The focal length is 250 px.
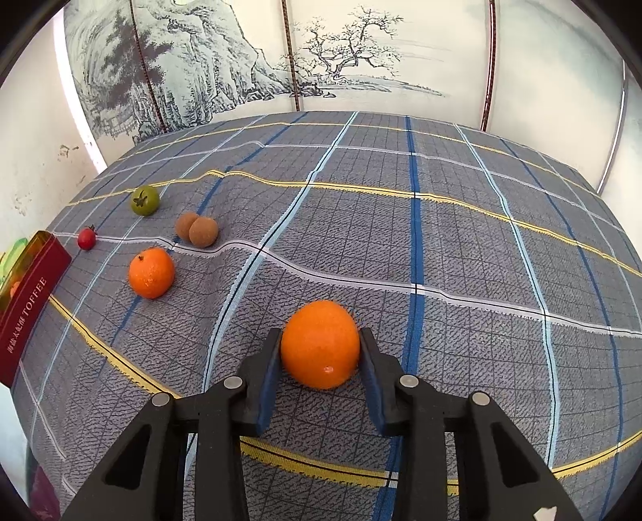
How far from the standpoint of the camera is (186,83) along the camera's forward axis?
50.6cm

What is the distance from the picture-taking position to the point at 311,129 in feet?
1.18

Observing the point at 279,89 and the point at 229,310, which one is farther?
the point at 279,89

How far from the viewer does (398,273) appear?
155 mm

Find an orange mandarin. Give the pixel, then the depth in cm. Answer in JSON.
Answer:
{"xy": [321, 344], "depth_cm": 9.7}

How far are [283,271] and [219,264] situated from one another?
0.05 meters

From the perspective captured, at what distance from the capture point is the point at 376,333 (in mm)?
129

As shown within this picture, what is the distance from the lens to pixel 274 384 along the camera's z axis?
3.49 inches

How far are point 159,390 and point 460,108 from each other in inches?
28.08

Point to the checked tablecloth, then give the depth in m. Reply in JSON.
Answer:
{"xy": [441, 249], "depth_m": 0.166}

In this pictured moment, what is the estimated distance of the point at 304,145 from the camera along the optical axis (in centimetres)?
31.1

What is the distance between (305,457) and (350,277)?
108 millimetres

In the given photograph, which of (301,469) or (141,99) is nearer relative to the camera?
(301,469)

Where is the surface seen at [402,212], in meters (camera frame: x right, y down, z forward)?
(0.070, -0.051, 0.196)

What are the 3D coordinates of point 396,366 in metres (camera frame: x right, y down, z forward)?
(0.030, 0.036, 0.086)

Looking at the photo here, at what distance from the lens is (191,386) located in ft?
0.38

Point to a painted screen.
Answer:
(321, 59)

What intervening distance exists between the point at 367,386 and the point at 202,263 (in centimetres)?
15.1

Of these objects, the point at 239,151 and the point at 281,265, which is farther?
the point at 239,151

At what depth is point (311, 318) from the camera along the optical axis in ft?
0.35

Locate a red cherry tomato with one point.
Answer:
(86, 238)

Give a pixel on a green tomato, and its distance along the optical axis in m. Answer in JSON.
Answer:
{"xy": [143, 200], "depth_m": 0.221}
